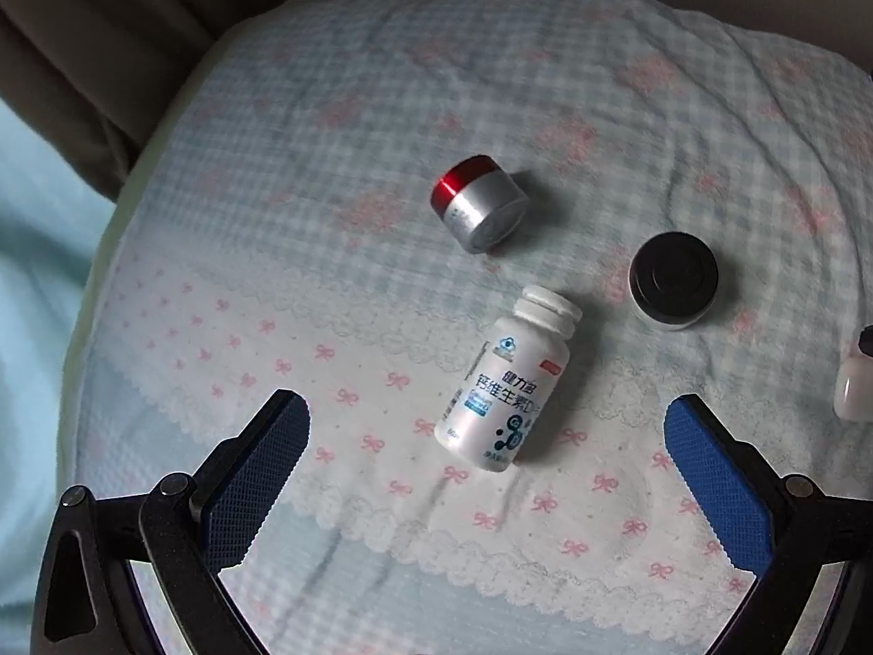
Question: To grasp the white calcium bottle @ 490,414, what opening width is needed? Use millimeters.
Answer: 46 mm.

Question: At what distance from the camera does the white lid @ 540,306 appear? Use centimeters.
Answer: 23.4 cm.

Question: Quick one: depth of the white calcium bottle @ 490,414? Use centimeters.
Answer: 21.6 cm.

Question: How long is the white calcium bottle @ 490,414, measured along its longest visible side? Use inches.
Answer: 4.1 in.

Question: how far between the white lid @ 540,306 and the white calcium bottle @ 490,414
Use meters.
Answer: 0.066 m.

